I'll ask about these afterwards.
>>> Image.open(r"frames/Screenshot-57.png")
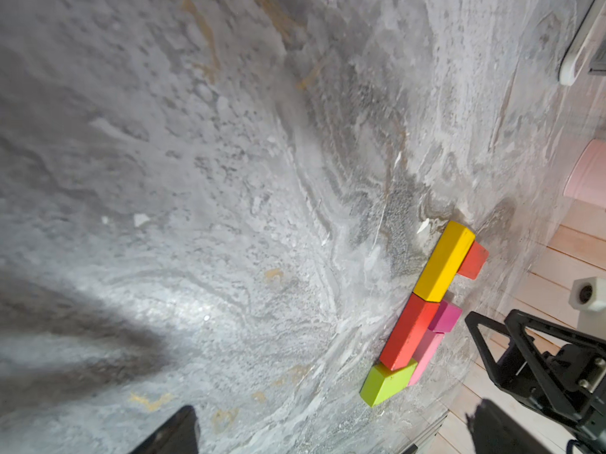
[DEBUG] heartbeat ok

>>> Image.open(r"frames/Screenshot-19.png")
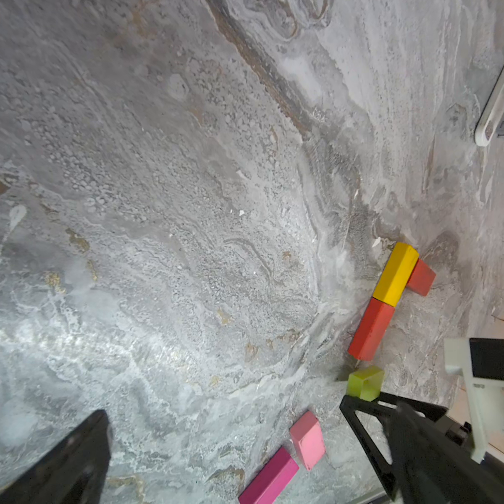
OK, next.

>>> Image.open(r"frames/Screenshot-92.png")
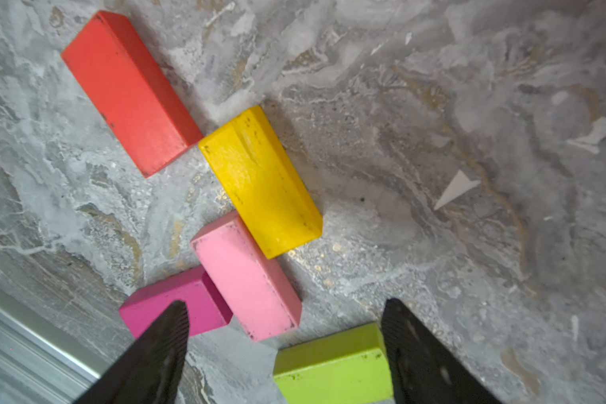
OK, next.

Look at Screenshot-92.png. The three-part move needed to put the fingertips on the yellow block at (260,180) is 0.5 inches to the left, 1.3 inches up and 1.4 inches forward.
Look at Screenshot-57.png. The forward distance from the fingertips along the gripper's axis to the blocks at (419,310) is 4.5 inches.
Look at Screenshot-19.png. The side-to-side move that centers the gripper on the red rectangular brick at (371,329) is 4.8 inches to the right.
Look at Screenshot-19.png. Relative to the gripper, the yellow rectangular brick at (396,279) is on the right.
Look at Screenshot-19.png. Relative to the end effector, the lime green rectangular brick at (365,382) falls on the right.
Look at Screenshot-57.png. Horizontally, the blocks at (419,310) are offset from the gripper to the right.
